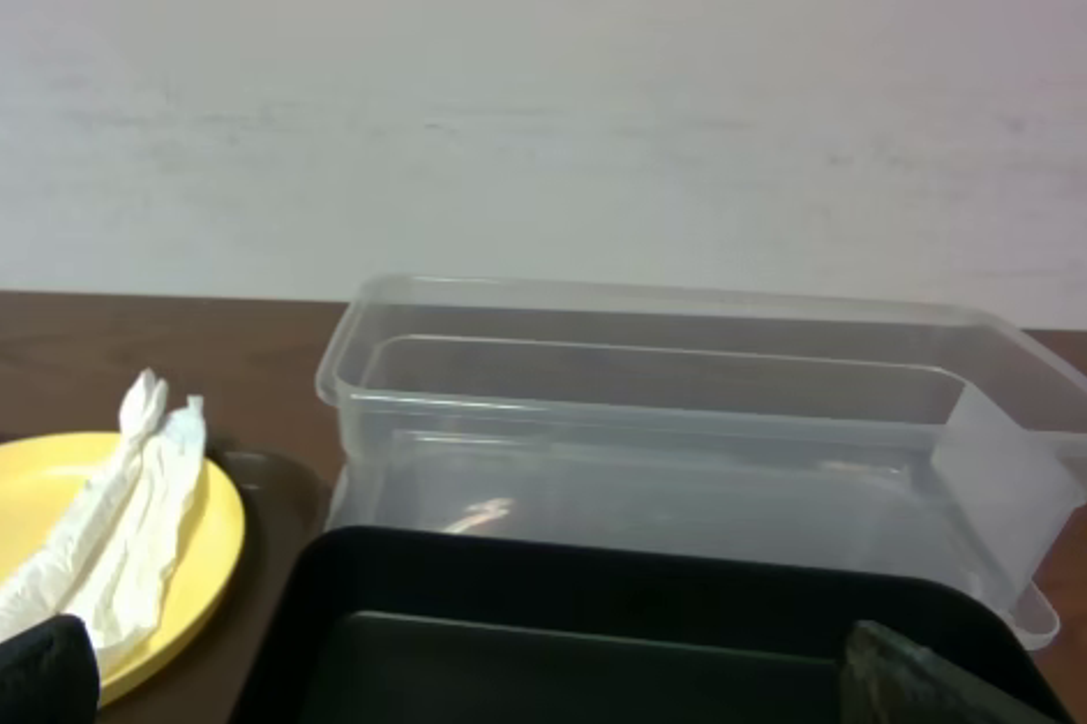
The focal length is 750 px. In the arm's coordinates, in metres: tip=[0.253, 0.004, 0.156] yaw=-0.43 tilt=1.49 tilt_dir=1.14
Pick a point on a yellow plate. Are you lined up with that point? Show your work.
Yellow plate: at (3, 496)
Where the gripper would land if lowered straight down: below the picture
Offset right in the picture: about -0.230 m
Offset up in the picture: about 0.239 m
Picture right, in the arm's axes = (cos(yaw), sin(yaw)) = (cos(-0.43), sin(-0.43)) = (0.909, -0.417)
Picture up, in the arm's axes = (-sin(yaw), cos(yaw)) = (0.417, 0.909)
Move = offset right * picture right + offset up * picture up = -0.230 * (0.909, -0.417) + 0.239 * (0.417, 0.909) = (-0.109, 0.313) m
Target = tip + move = (0.253, 0.004) + (-0.109, 0.313) = (0.144, 0.317) m
Length of the move = sqrt((-0.109)^2 + 0.313^2) = 0.331 m
Lined up (within 0.02 m)? 0.331 >= 0.02, so no
